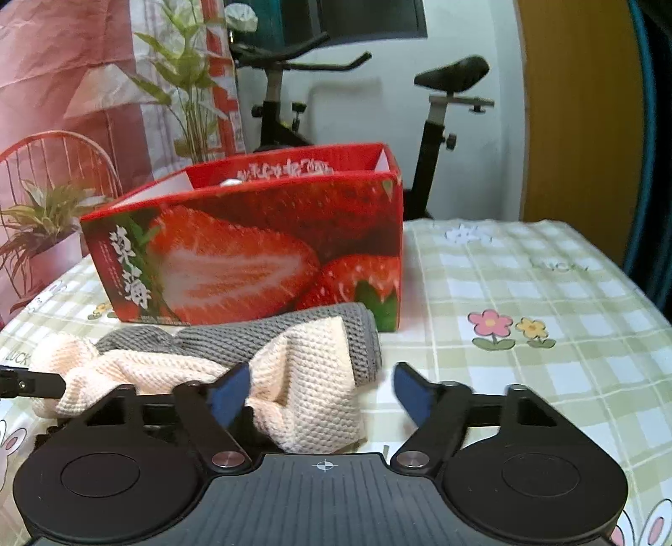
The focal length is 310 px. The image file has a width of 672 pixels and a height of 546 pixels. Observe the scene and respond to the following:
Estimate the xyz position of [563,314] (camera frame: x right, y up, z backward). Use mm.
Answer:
(228, -20, -233)

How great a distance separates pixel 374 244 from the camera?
21.3 cm

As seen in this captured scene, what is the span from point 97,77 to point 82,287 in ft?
1.703

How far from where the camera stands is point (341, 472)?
0.171 feet

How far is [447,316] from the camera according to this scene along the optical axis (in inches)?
10.21

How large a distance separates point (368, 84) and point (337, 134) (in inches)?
10.24

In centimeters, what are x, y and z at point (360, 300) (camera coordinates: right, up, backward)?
(2.9, -0.5, -23.9)

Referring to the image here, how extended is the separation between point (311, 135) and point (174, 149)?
27.53 inches

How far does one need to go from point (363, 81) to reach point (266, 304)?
3.928ft

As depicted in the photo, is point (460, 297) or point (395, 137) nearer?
point (460, 297)

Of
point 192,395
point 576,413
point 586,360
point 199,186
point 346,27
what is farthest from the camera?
point 346,27

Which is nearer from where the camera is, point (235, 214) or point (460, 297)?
point (235, 214)

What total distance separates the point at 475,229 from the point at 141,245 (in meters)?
0.438

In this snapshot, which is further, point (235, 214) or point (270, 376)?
point (235, 214)

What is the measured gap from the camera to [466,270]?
32.2 cm

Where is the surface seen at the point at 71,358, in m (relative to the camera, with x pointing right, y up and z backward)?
(-0.195, -0.051, -0.183)

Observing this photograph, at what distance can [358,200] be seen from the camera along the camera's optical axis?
19.7 centimetres

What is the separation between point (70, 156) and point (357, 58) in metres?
1.018

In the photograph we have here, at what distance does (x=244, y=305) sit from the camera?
0.854 ft

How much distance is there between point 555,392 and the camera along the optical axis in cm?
16.8

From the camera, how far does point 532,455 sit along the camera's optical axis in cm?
4.7

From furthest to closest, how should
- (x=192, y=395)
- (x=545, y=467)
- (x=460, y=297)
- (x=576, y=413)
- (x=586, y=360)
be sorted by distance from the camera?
(x=460, y=297), (x=586, y=360), (x=576, y=413), (x=192, y=395), (x=545, y=467)

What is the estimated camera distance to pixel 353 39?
1.046 meters
